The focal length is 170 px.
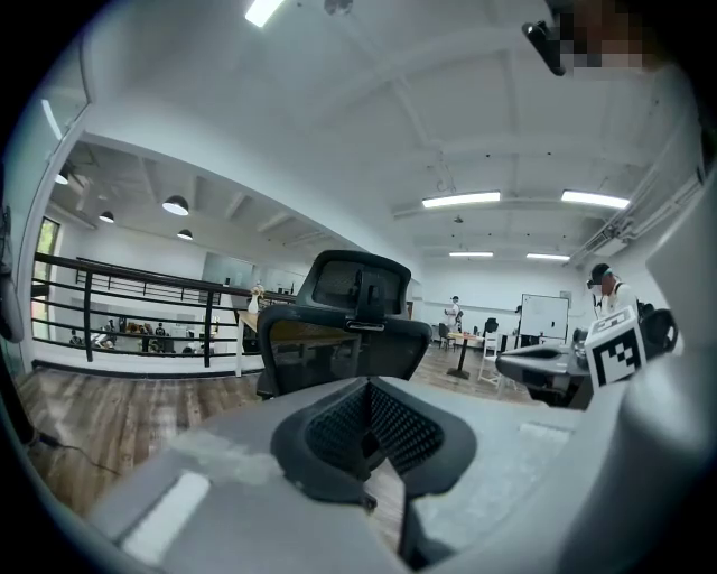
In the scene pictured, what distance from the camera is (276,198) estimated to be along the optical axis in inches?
73.18

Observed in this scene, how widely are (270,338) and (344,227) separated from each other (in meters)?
2.72

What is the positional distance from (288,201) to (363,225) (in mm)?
1588

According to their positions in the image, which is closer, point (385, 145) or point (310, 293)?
point (310, 293)

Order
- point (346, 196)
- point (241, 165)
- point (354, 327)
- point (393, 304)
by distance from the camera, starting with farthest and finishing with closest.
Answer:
point (346, 196), point (241, 165), point (393, 304), point (354, 327)

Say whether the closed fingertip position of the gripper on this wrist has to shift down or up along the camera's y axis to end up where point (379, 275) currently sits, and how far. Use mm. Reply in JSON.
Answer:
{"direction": "up", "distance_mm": 92}

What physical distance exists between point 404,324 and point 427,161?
306.8cm

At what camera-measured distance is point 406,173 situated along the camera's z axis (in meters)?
2.67

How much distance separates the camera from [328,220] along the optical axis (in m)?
2.54

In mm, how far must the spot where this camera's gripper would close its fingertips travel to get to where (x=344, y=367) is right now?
359

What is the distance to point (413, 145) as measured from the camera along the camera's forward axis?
2.07m

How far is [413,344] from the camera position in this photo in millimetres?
483

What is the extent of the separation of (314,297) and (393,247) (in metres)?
3.98

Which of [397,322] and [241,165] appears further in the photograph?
[241,165]

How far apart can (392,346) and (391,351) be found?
1.5cm

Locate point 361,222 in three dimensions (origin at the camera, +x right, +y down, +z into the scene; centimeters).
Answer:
(-1.3, -132.4, 317.3)

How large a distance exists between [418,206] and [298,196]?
2.64m

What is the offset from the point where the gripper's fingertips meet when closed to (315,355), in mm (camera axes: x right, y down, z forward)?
(-125, 113, 292)

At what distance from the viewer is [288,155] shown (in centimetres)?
190.0

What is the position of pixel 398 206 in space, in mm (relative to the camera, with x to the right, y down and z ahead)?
(853, -1960, 3693)

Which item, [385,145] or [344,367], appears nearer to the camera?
[344,367]

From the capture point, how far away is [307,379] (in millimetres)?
410

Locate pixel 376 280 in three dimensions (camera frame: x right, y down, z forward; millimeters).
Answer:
(35, -21, 389)

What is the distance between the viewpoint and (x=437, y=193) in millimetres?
2962

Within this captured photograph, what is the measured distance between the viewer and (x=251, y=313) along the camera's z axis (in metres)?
1.55

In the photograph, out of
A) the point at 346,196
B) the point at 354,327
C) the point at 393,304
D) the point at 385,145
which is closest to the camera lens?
the point at 354,327

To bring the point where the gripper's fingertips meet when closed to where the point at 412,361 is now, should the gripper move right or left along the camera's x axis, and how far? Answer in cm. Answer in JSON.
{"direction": "right", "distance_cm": 15.4}
